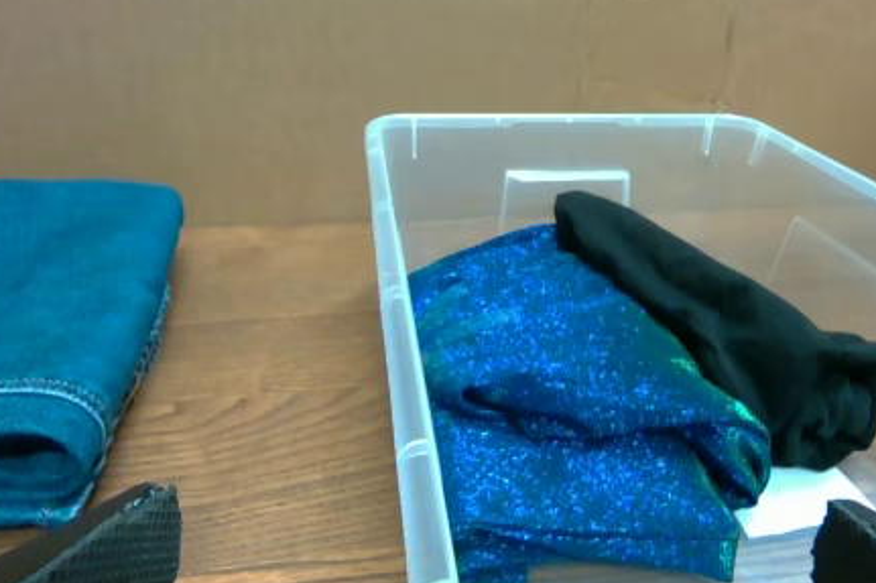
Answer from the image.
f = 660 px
**Question:** Give me the fingertip distance to the denim near (7, 289). (Unit: cm)
**Answer:** About 39.1 centimeters from the denim near (7, 289).

**Question:** Is the fingertip distance to the black garment near (809, 376) shorter than 40 centimeters? Return a boolean.
**Answer:** true

